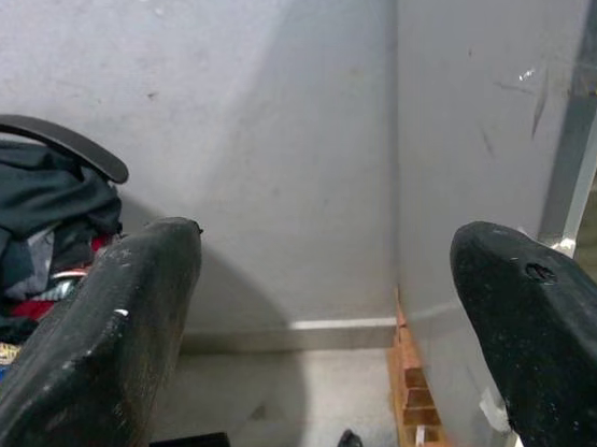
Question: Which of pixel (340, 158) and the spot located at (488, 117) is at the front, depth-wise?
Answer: The spot located at (488, 117).

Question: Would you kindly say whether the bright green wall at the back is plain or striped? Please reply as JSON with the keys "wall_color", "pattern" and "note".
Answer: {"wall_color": "pale grey", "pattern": "plain", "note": "The back wall is pale grey, not bright green."}

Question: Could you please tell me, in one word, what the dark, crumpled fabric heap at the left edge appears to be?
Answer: Clothes

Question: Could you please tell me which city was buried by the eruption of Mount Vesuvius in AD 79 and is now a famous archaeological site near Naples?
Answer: The city was Pompeii, although nearby Herculaneum was buried too.

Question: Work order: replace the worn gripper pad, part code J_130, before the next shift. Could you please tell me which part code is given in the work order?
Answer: Part code J_130

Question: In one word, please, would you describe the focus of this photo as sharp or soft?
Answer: Soft

